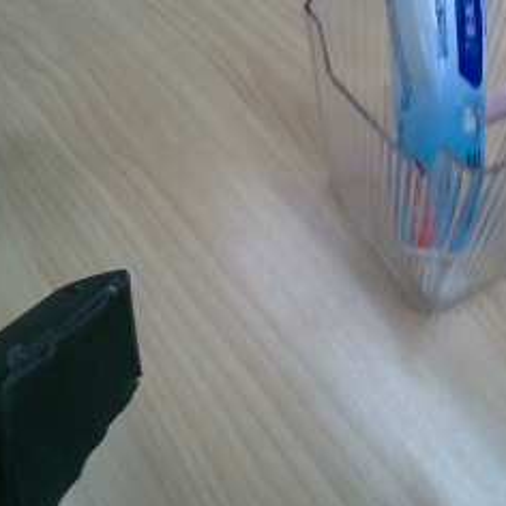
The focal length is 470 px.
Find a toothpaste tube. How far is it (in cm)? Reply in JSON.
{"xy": [438, 35], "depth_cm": 17.0}
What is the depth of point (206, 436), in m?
0.20
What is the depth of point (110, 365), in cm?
7.8
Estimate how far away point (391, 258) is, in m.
0.23
